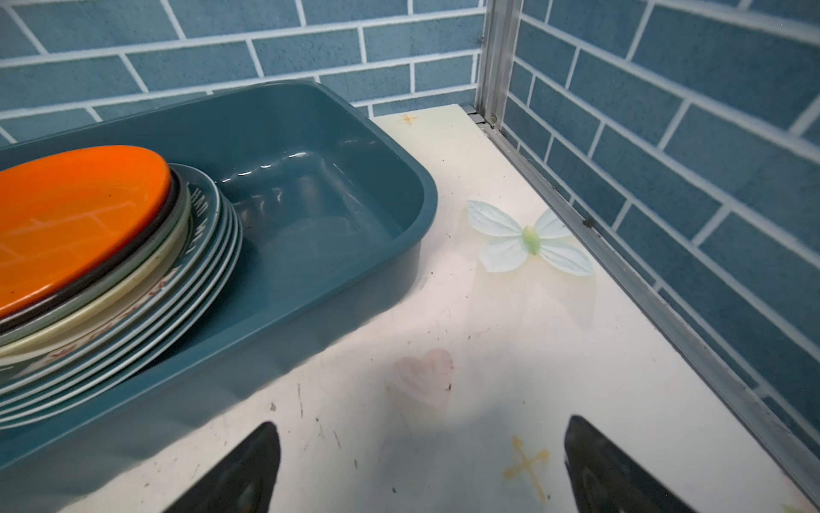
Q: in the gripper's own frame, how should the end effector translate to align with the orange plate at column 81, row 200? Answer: Left: 0.224 metres and up: 0.039 metres
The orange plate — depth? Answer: 0.194 metres
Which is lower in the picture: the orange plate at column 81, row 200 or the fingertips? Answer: The fingertips
